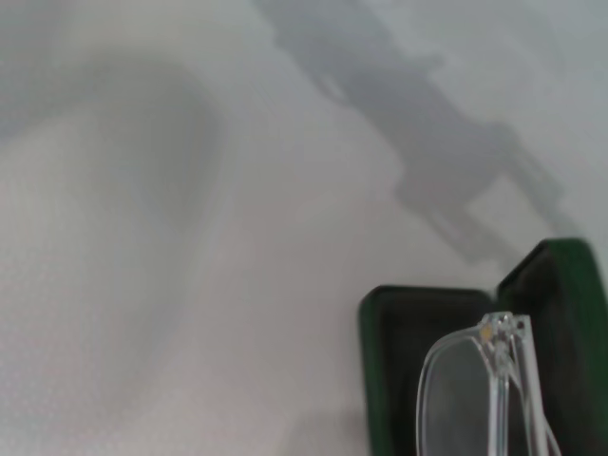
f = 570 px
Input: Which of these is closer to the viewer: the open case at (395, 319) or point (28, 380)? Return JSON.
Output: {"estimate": "point (28, 380)"}
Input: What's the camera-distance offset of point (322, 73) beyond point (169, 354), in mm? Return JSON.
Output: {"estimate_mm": 85}
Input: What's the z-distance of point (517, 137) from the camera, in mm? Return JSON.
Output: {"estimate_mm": 339}
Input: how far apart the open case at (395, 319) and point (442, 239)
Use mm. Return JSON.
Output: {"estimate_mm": 59}
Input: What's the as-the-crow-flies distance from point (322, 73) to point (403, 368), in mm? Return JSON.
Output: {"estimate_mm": 165}
